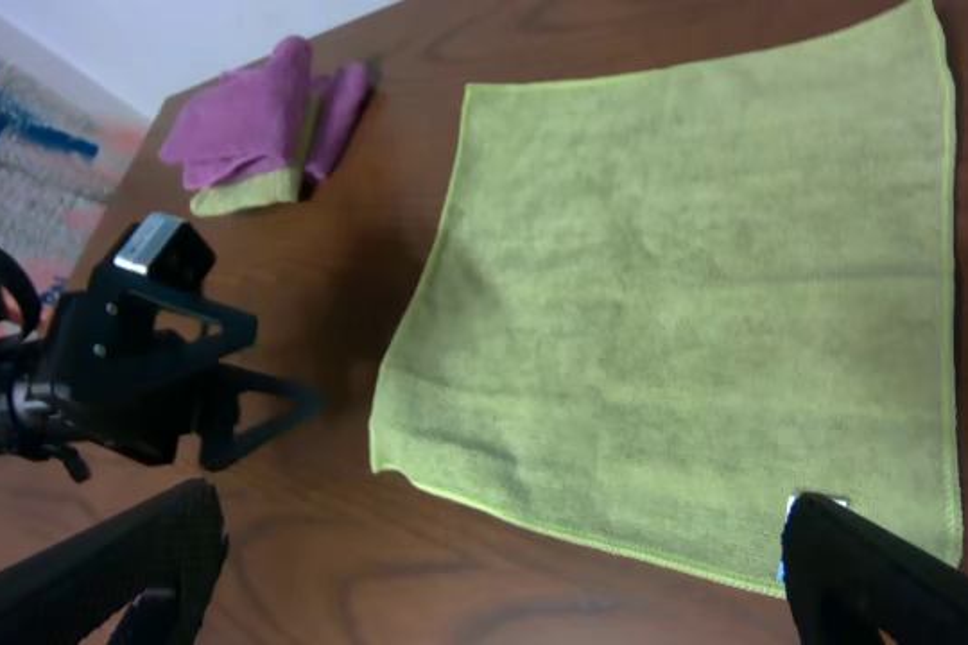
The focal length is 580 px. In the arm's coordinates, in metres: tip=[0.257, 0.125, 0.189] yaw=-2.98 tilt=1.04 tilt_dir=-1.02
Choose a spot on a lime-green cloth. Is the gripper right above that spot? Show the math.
Lime-green cloth: at (667, 364)
Going straight down, the gripper lands at: (752, 593)
Gap right in the picture ≈ -0.022 m
Gap up in the picture ≈ 0.107 m
Picture right, in the arm's axes = (cos(yaw), sin(yaw)) = (cos(-2.98), sin(-2.98)) = (-0.987, -0.161)
Picture up, in the arm's axes = (-sin(yaw), cos(yaw)) = (0.161, -0.987)
Move = gap right * picture right + gap up * picture up = -0.022 * (-0.987, -0.161) + 0.107 * (0.161, -0.987) = (0.039, -0.102) m
Goal = tip + move = (0.257, 0.125) + (0.039, -0.102) = (0.296, 0.023) m
Distance to move = sqrt(0.039^2 + (-0.102)^2) = 0.109 m
Lined up (within 0.02 m)? 0.109 >= 0.02, so no
